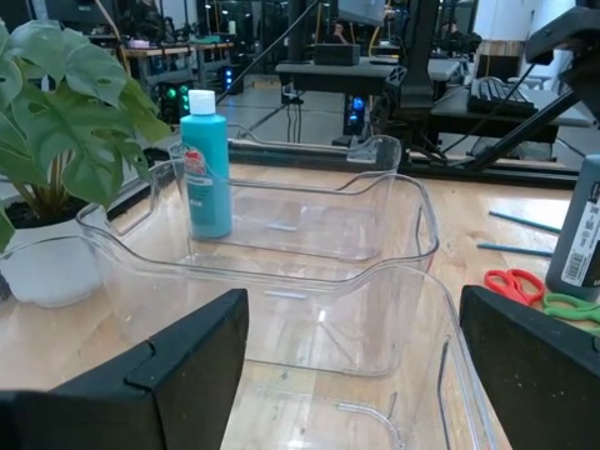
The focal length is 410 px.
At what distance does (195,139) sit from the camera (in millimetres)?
430

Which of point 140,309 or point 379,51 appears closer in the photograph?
point 140,309

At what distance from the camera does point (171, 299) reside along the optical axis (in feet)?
0.98

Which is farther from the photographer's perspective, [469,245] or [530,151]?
[530,151]

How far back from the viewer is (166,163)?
1.414 feet

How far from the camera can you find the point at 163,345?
7.3 cm

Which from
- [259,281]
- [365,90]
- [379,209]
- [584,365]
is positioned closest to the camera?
[584,365]

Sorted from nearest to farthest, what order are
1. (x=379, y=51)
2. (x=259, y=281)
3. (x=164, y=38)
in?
(x=259, y=281) → (x=379, y=51) → (x=164, y=38)

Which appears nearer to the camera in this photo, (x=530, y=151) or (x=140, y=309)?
(x=140, y=309)

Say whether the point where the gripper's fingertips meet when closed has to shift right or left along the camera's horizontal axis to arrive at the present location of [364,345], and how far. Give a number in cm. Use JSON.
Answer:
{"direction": "right", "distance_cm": 3.4}

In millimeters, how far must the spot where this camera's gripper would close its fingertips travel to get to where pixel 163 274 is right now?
206

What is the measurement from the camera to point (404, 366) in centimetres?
31.1

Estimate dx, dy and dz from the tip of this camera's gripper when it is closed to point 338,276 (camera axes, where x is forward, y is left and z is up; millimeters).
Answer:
(319, -27, -35)

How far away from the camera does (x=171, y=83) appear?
5.17 m

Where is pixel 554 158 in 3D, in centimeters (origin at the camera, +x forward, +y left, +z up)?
(83.6, -54.1, 14.2)

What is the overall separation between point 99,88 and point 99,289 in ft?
0.61

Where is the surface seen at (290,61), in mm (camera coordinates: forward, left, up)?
(1194, 27, 479)

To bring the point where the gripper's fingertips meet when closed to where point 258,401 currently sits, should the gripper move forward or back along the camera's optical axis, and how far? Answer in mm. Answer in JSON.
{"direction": "forward", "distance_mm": 170}

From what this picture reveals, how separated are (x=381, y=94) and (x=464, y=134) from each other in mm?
437

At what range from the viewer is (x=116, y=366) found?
0.215 feet

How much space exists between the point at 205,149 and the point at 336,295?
24.5 centimetres

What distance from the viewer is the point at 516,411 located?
80 mm

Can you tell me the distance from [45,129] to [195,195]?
0.20 metres

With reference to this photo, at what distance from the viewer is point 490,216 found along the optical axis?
57.2 cm

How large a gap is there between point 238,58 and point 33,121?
536.3 centimetres

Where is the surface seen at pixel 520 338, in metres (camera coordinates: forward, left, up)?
(0.078, -0.044, -0.023)

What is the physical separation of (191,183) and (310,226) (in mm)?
146
